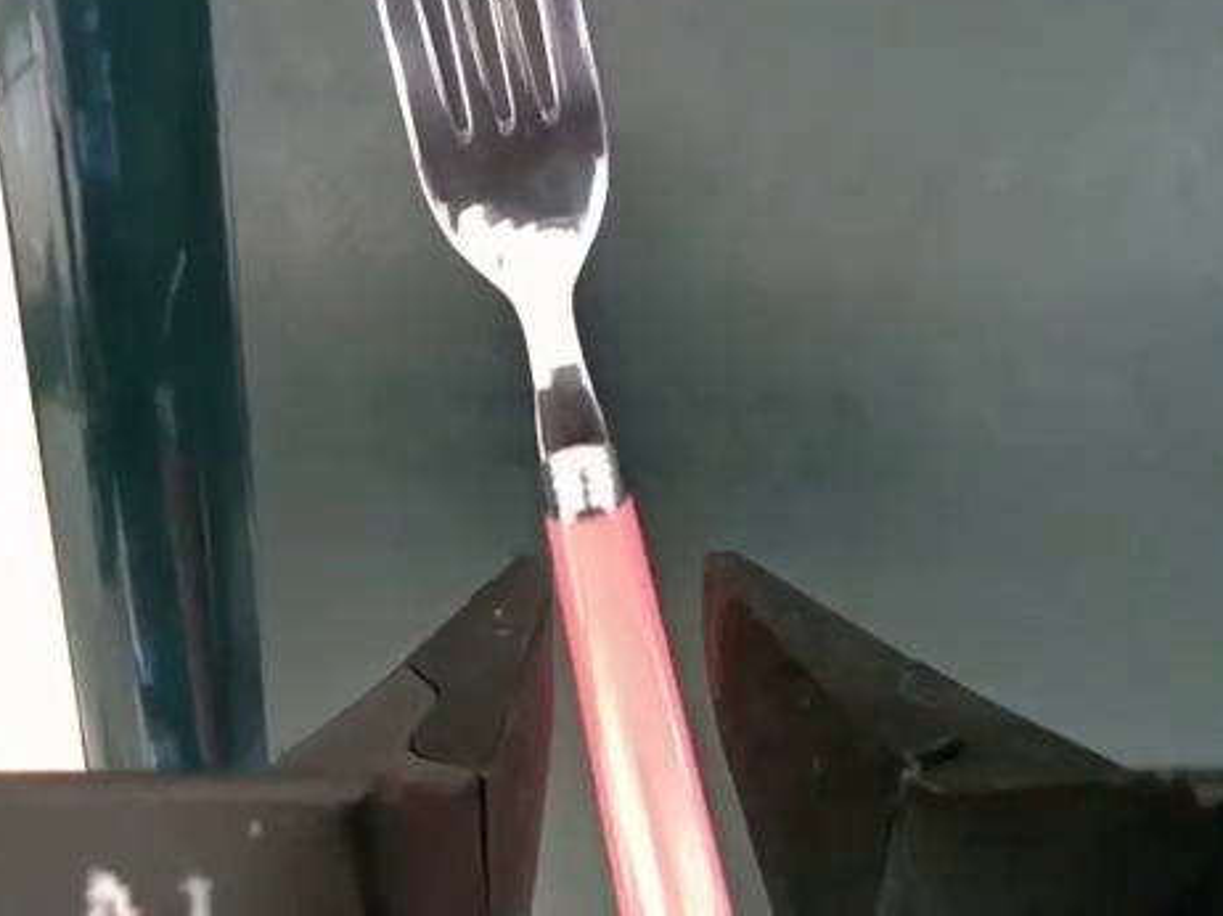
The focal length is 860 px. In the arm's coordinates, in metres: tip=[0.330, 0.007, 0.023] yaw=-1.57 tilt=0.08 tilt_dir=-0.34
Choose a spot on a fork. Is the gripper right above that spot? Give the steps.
Fork: pixel (575, 480)
Going straight down, the gripper lands at: (607, 544)
Gap right in the image ≈ -0.004 m
Gap up in the image ≈ 0.008 m
Image right, in the arm's axes = (cos(yaw), sin(yaw)) = (cos(-1.57), sin(-1.57)) = (0.001, -1.000)
Image up, in the arm's axes = (-sin(yaw), cos(yaw)) = (1.000, 0.001)
Move = gap right × image right + gap up × image up = -0.004 × (0.001, -1.000) + 0.008 × (1.000, 0.001) = (0.008, 0.004) m
Target = tip + move = (0.330, 0.007) + (0.008, 0.004) = (0.338, 0.011) m
Distance to move = √(0.008² + 0.004²) = 0.009 m
Lined up (within 0.02 m)? 0.009 < 0.02, so yes
